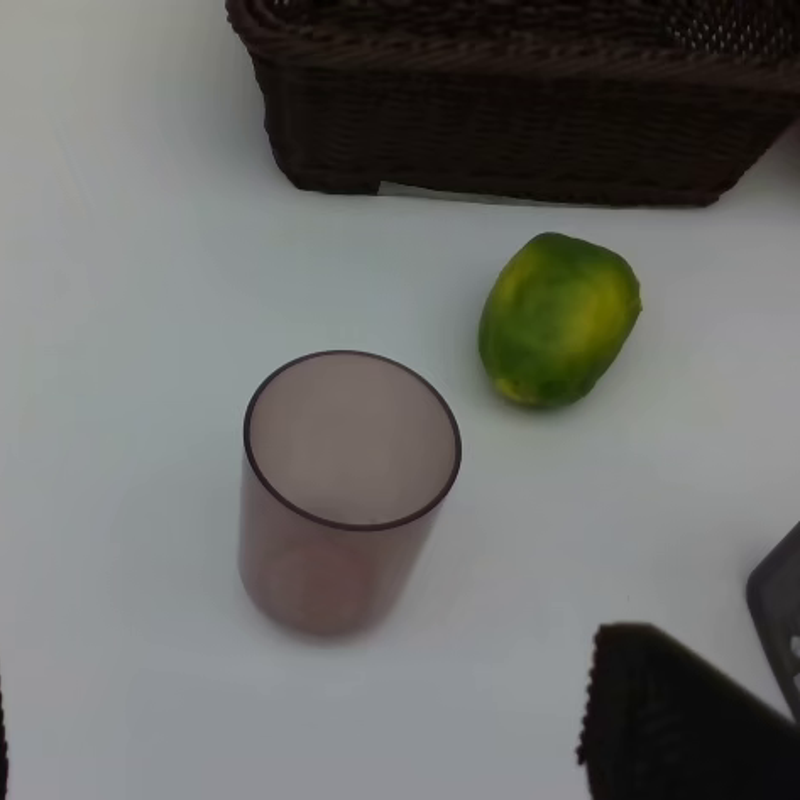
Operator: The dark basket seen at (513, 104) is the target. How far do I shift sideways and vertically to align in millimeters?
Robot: right by 112 mm, up by 20 mm
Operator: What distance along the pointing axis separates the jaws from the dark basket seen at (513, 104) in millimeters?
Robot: roughly 393 mm
